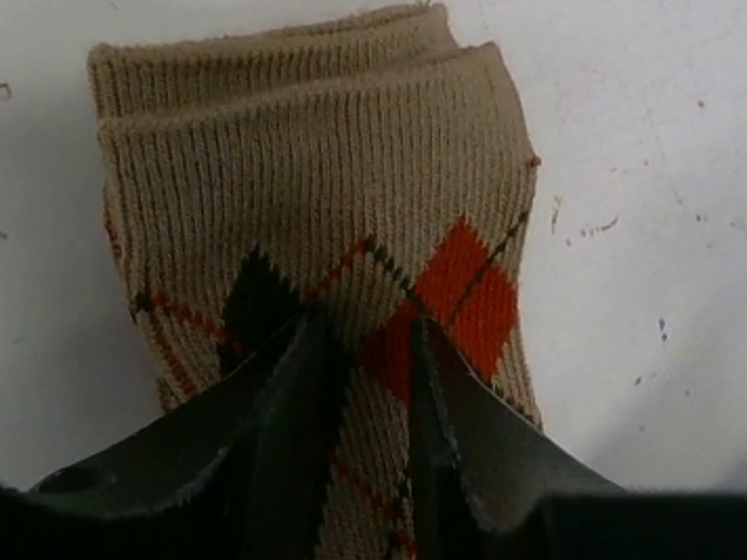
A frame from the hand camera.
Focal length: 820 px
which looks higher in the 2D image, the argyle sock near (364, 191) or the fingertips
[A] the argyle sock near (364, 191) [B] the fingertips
A
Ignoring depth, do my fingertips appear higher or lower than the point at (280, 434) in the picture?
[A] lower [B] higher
B
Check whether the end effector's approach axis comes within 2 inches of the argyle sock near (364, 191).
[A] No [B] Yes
B
